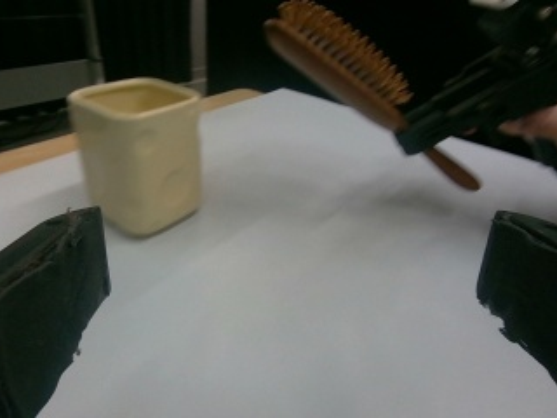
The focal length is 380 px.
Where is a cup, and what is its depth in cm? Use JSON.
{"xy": [138, 152], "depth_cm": 27.5}
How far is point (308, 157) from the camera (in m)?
0.483
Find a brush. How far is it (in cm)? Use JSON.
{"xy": [348, 65], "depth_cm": 29.3}
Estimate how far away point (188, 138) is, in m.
0.308
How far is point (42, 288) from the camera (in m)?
0.067
